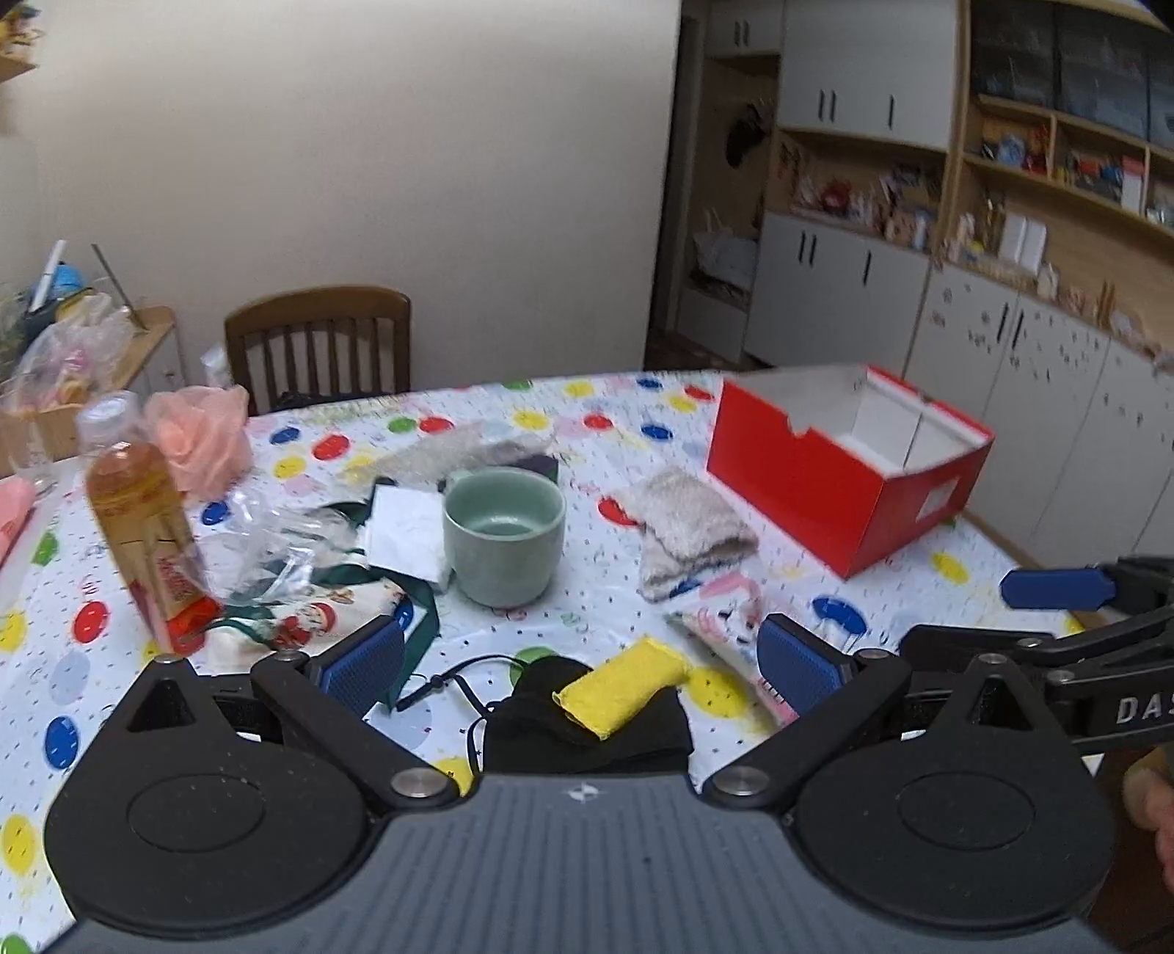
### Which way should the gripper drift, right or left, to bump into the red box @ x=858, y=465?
right

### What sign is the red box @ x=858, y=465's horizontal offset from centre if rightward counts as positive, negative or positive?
positive

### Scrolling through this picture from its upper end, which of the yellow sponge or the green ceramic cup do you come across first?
the green ceramic cup

